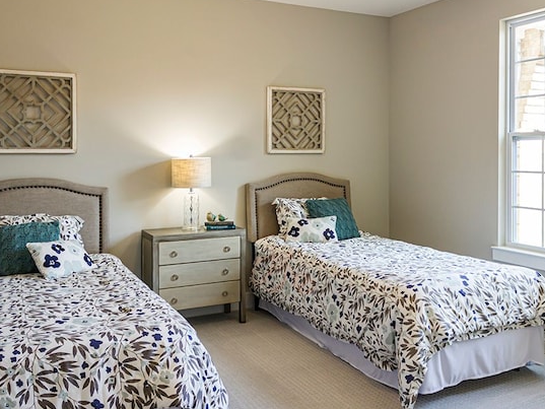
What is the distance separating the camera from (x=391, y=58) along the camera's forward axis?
5484 mm

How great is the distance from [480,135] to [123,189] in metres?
2.93

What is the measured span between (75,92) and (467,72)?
3144 mm

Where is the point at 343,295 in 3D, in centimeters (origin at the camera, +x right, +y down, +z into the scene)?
(45, 57, 346)

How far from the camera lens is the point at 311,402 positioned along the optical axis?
3.02m

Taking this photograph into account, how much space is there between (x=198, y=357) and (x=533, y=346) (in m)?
2.14

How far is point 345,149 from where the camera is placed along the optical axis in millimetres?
5353

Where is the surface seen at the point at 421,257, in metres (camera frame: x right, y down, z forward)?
(1.03, 0.37, 3.80)

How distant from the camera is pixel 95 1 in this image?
13.9 ft

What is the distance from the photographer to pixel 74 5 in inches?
165

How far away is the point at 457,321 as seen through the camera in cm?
297

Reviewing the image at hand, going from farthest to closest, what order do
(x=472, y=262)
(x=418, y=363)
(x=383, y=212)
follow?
(x=383, y=212) > (x=472, y=262) > (x=418, y=363)

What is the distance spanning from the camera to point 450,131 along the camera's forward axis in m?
4.80

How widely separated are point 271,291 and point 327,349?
30.5 inches

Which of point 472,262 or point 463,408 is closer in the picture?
point 463,408

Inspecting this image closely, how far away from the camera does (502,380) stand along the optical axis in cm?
325

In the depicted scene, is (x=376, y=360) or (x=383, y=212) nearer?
(x=376, y=360)

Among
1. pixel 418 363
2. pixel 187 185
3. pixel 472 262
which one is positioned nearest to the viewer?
pixel 418 363

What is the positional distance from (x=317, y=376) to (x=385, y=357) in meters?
0.53

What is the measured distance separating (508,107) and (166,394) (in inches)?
136

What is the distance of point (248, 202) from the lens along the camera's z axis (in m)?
4.85

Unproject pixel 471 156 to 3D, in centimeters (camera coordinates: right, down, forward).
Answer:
(166, -40, 458)

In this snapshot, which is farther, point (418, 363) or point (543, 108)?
point (543, 108)
